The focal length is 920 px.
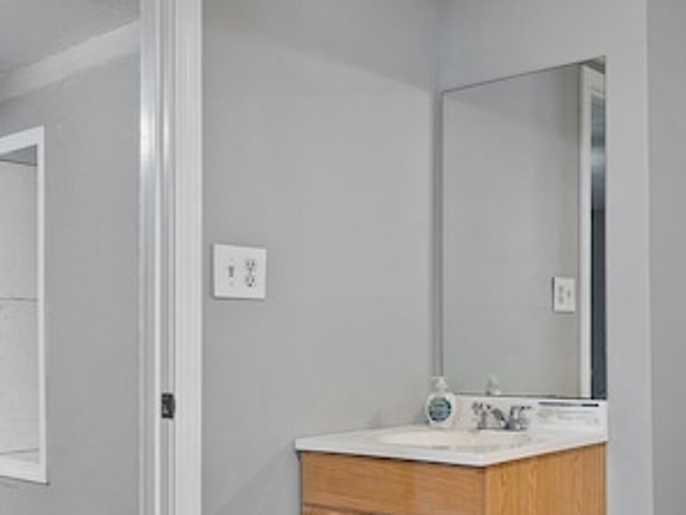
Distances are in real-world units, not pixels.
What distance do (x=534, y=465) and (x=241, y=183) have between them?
986mm

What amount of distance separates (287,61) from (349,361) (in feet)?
2.67

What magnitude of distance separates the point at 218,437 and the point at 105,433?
6.14 feet

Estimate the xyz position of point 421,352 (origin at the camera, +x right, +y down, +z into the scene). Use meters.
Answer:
(0.24, 0.29, 2.77)

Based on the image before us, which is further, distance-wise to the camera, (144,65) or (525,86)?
(525,86)

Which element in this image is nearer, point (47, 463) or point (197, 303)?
point (197, 303)

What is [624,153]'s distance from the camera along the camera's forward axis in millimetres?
2408

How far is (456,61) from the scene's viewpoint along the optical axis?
2842 mm

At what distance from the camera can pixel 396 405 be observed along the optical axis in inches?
105

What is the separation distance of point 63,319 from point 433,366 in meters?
2.04

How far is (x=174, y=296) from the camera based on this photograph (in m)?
2.14

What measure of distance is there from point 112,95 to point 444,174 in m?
1.75

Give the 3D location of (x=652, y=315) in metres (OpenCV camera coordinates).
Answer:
(0.81, 0.15, 2.33)

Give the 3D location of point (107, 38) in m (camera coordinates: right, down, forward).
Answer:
(-0.96, -0.91, 4.05)

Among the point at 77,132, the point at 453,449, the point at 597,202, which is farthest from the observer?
the point at 77,132

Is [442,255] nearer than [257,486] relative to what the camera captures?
No

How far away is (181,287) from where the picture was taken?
7.04ft

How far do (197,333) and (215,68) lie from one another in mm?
633

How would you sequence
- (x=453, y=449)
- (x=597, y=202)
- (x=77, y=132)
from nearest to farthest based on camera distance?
(x=453, y=449), (x=597, y=202), (x=77, y=132)

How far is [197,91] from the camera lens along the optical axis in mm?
2204

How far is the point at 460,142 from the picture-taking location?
2.82m

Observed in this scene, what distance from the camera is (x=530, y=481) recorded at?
2.11 m

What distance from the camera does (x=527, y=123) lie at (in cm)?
268
